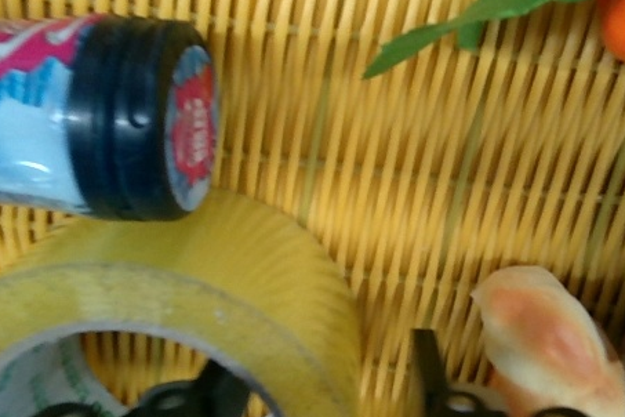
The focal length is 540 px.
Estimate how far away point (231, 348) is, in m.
0.119
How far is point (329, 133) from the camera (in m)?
0.153
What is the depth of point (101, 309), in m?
0.115
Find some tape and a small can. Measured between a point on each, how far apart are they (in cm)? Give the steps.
Tape: pixel (232, 282), depth ≈ 12.2 cm
Small can: pixel (82, 113), depth ≈ 10.5 cm
Gap in the image plane ≈ 4.5 cm
Depth gap = 12.2 - 10.5 = 1.7 cm
Straight-line distance = √(gap in the image plane² + depth gap²) = √(4.5² + 1.7²) = 4.8 cm
